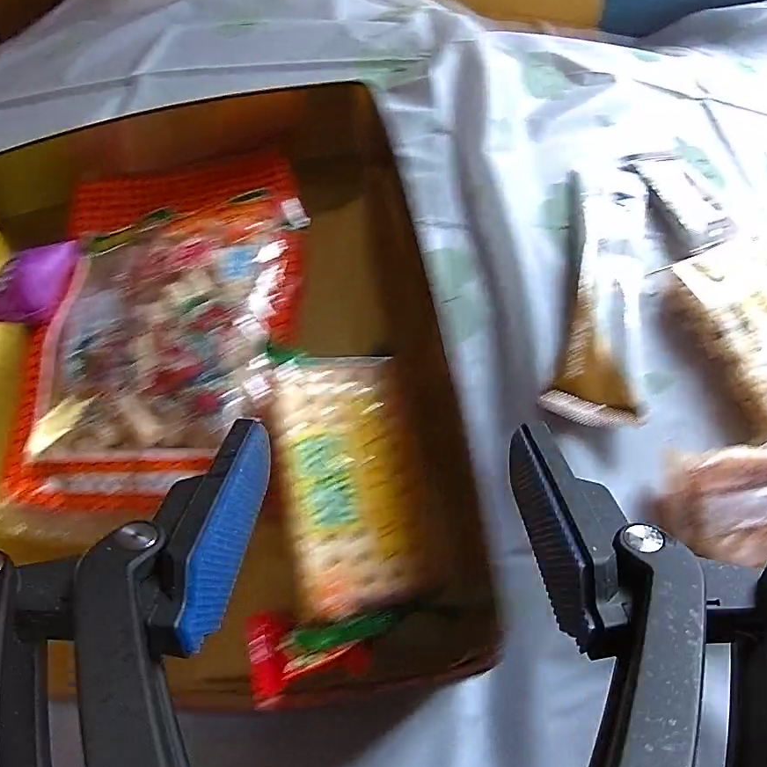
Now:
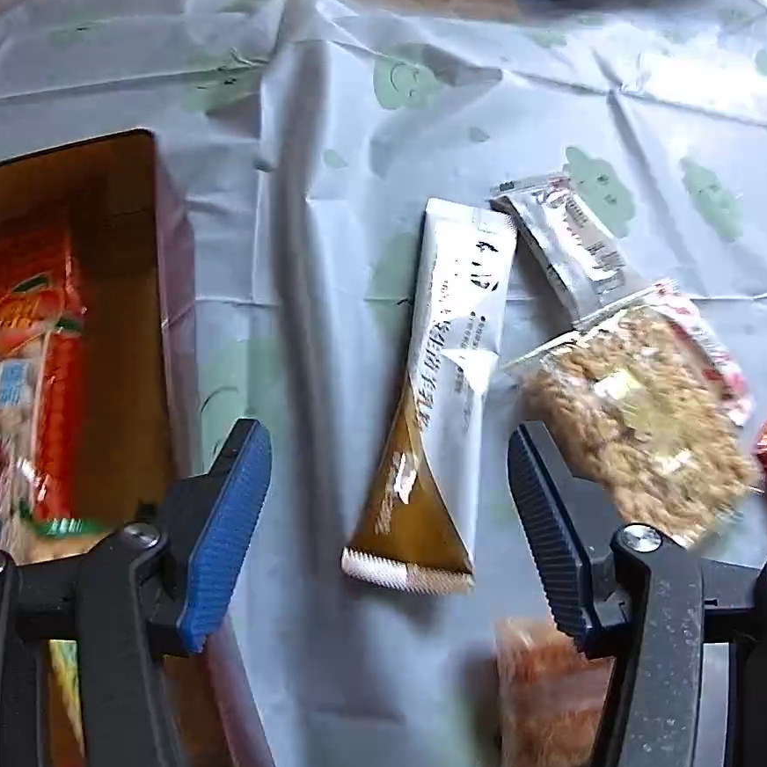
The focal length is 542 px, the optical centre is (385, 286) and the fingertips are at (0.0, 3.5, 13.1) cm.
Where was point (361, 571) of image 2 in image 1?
[557, 406]
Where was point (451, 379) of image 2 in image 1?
[611, 278]
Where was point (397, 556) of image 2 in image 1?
[585, 396]
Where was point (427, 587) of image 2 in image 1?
[608, 421]
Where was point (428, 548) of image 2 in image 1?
[610, 390]
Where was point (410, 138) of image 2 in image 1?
[554, 119]
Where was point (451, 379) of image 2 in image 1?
[612, 278]
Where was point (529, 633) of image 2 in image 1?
[693, 459]
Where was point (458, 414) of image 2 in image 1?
[618, 308]
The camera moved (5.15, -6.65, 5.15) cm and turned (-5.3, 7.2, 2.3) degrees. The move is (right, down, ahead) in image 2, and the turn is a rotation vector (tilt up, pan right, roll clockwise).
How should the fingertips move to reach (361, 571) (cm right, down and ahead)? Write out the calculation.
In image 1: (557, 406)
Lens distortion: too large to triangulate
Depth ≈ 15.9 cm
Right of the camera ≈ -0.8 cm
Down from the camera ≈ 9.3 cm
Offset = (right, down, depth) - fingertips = (-0.8, 9.3, 15.9) - (0.0, 3.5, 13.1) = (-0.8, 5.8, 2.8) cm
Would the fingertips close on that exact spot? no
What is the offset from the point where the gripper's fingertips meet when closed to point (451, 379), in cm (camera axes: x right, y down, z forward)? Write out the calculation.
In image 1: (611, 278)
Lens distortion: small
With the camera's turn undone = (611, 278) rotated by (5.3, -7.2, -2.3) degrees = (534, 222)
Parallax in y = 222 - 379 = -157 px
Pixels from centre = 222 - 286 = -64 px
Depth = (focal length × move down - pixels from centre × move ahead) / parallax = (542 × (-6.65) - (-64) × 5.15) / (-157) = (-3604.3 - (-329.6)) / (-157) = -3274.7 / (-157) = 20.9 cm
Right of the camera = (x - centre x) × depth / focal length = (451 - 385) × 20.9 / 542 = 2.5 cm
Down from the camera = (y - centre y) × depth / focal length = (379 - 286) × 20.9 / 542 = 3.6 cm
Offset = (right, down, depth) - fingertips = (2.5, 3.6, 20.9) - (0.0, 3.5, 13.1) = (2.5, 0.1, 7.8) cm
Would the fingertips close on that exact spot? no
